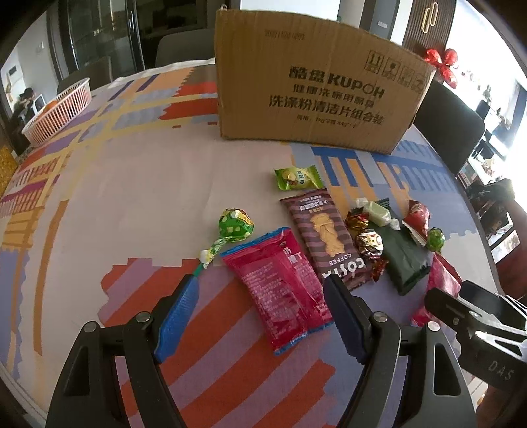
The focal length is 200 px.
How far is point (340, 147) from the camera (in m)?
0.23
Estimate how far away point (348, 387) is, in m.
0.10
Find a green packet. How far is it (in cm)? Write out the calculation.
Pixel: (291, 178)
Edge pixels: (298, 167), (300, 189)
Size in pixels = √((300 − 298)² + (189 − 167)²) = 22 px
Physical size ≈ 2.0 cm
Distance = focal length × physical size ÷ size in pixels = 200 × 2.0 ÷ 22 = 18.2 cm
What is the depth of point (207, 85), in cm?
31.6
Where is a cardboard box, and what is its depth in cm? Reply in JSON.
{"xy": [297, 77], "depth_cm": 15.0}
